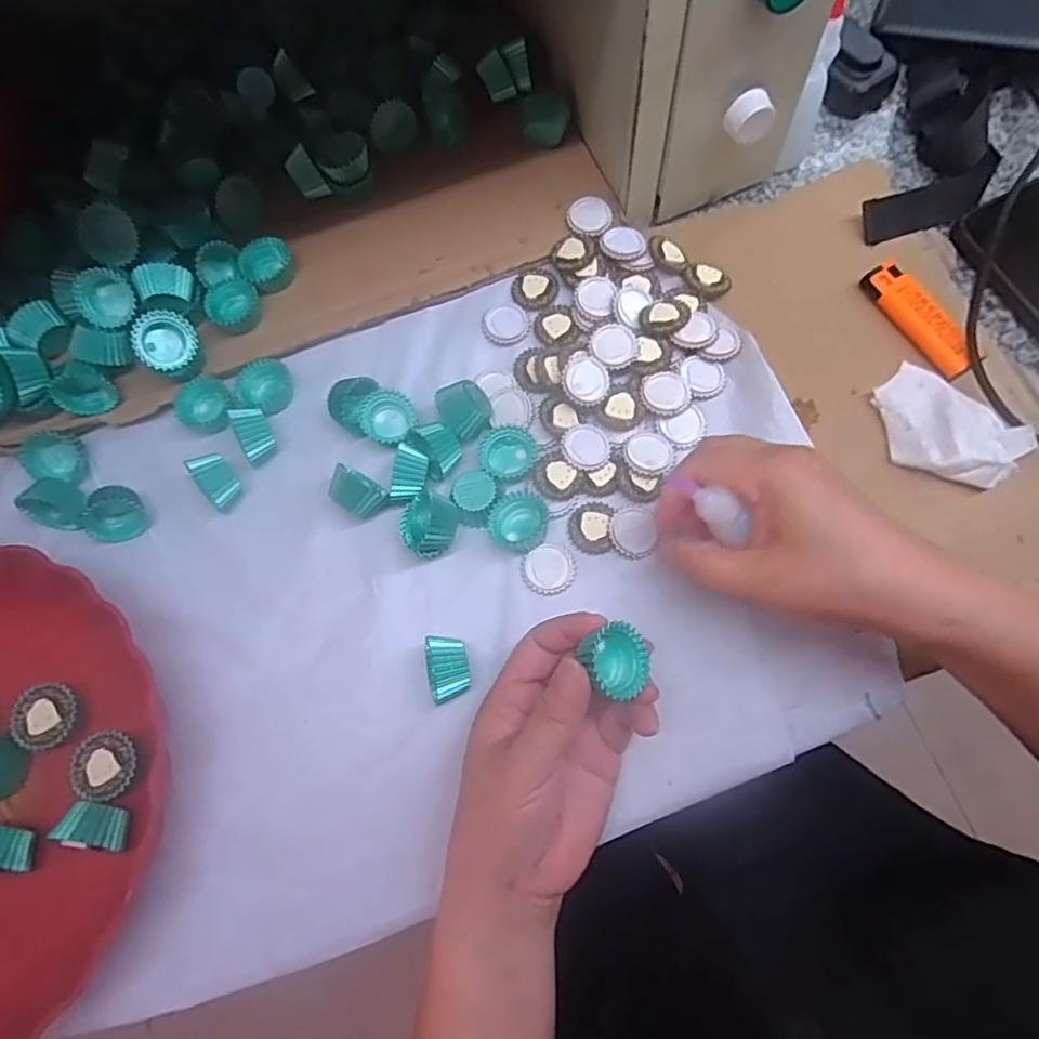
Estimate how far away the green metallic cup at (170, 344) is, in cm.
38.4
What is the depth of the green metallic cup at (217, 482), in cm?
37.2
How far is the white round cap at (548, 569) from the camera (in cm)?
35.0
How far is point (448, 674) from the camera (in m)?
0.320
